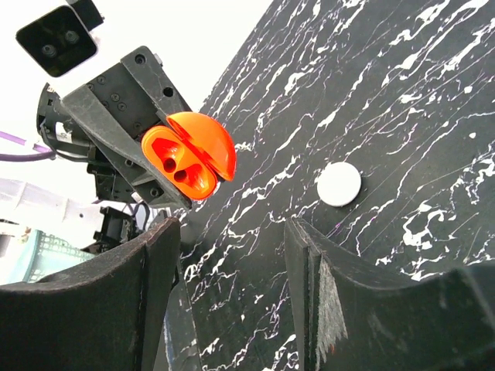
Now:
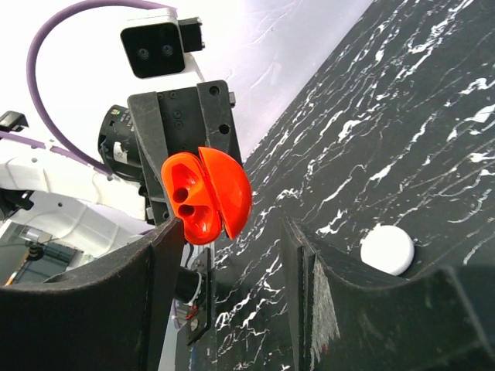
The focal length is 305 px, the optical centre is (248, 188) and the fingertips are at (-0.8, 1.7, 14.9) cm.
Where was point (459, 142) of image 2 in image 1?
[391, 87]
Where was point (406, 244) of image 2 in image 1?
[356, 177]
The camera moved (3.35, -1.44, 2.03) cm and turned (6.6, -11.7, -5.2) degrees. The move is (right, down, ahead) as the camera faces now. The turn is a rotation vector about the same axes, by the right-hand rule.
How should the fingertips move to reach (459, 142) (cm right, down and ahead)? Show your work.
Same point in image 1: (391, 87)
Lens distortion: small
Without the rotation = (391, 87) rotated by (-6.6, 11.7, 5.2) degrees = (478, 132)
Disparity in x = 478 − 459 = 19 px
Pixels from centre = 478 − 248 = 230 px
Depth = (focal length × move right − pixels from centre × move ahead) / disparity = (305 × 3.35 − 230 × 2.03) / 19 = (1021.75 − 466.9) / 19 = 554.85 / 19 = 29.2 cm
Right of the camera ≈ 20.6 cm
Down from the camera ≈ -4.4 cm
Offset = (right, down, depth) − fingertips = (20.6, -4.4, 29.2) − (-0.8, 1.7, 14.9) = (21.4, -6.1, 14.3) cm
If I closed now, would that point be between the fingertips? no
